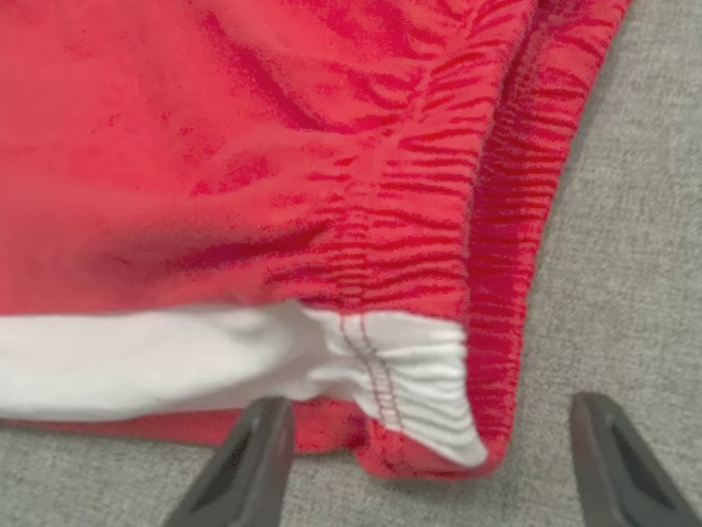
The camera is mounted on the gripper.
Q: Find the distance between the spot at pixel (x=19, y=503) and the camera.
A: 14.4 cm.
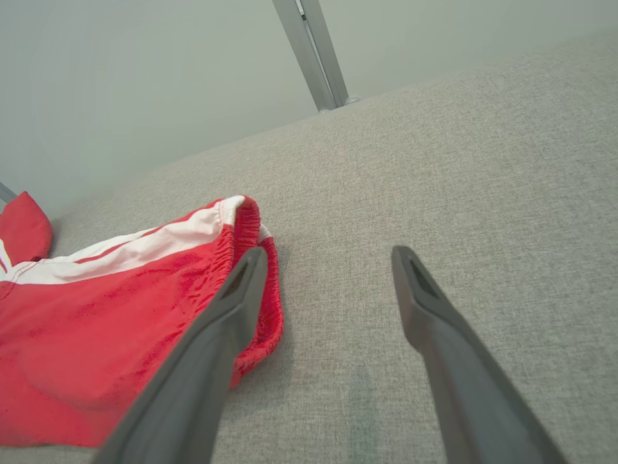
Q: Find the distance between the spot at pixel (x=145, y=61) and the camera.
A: 63.4 cm.
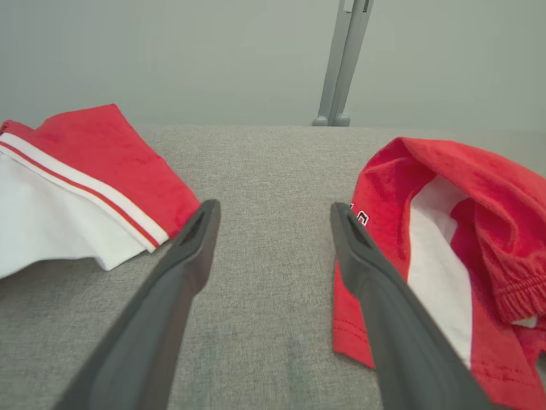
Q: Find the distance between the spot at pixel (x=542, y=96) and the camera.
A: 76.8 cm.
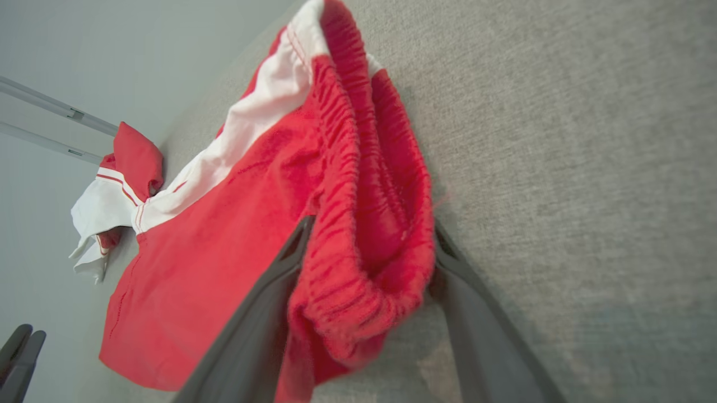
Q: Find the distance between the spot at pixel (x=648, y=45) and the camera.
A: 7.4 cm.
